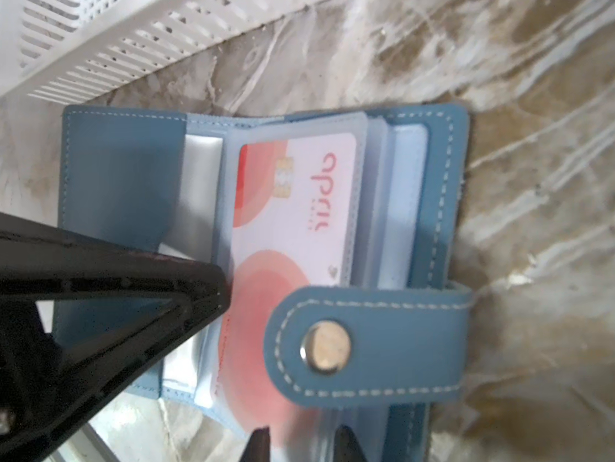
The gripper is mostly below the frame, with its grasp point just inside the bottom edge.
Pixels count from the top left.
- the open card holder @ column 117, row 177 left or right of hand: left
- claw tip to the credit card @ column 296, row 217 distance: 0.06 m
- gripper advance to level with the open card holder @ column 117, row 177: 0.08 m
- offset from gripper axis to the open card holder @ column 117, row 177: left 0.07 m, then up 0.04 m
